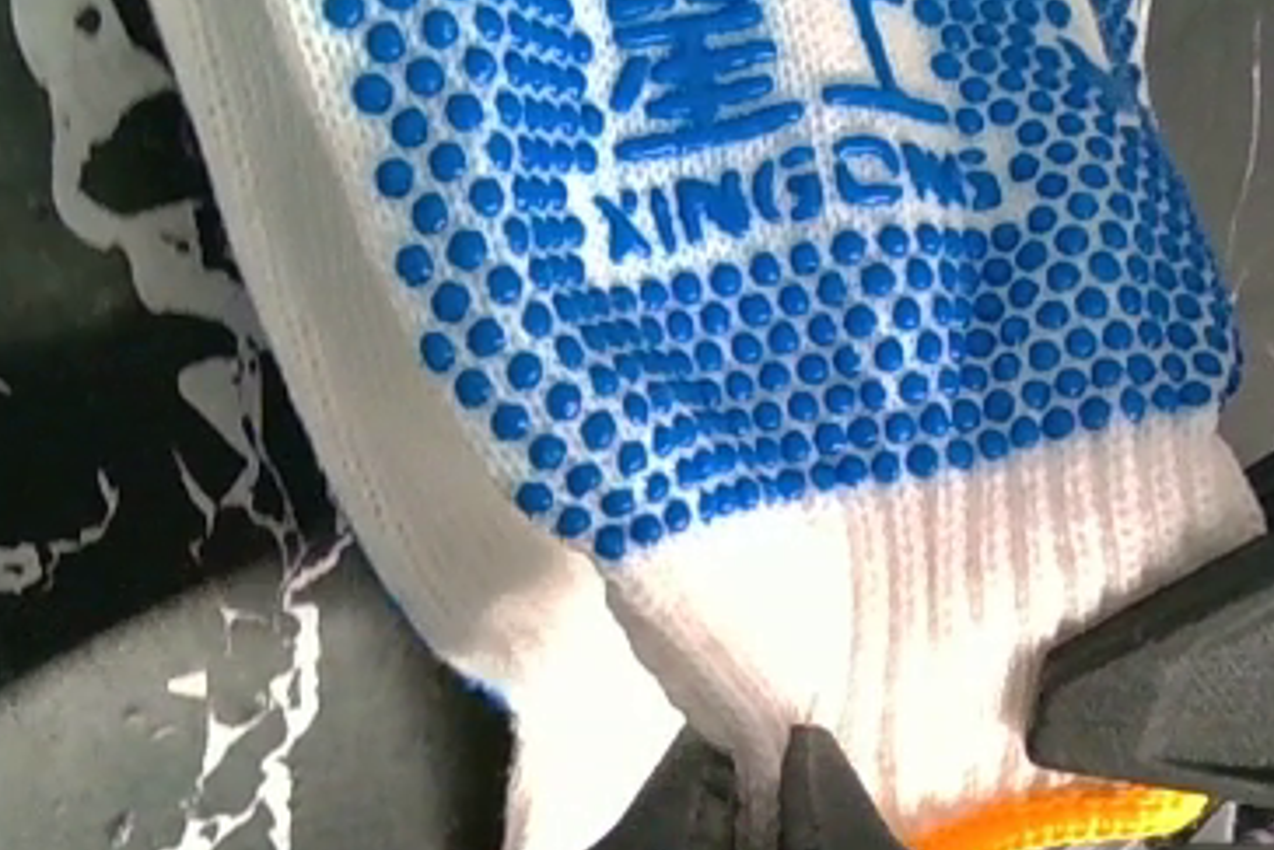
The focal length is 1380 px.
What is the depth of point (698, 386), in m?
0.129
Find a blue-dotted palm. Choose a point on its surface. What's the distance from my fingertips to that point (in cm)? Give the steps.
Where the fingertips would meet: pixel (757, 751), depth ~ 14.9 cm
Blue-dotted palm: pixel (792, 183), depth ~ 13.3 cm
Ahead = object depth - fingertip depth = 13.3 - 14.9 = -1.6 cm
Right of the fingertips ~ 0.3 cm
Down from the fingertips ~ -5.7 cm
Total distance = sqrt(ahead**2 + right**2 + down**2) = sqrt((-1.6)**2 + 0.3**2 + (-5.7)**2) = 5.9 cm
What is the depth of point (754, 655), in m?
0.131
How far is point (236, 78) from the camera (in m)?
0.118
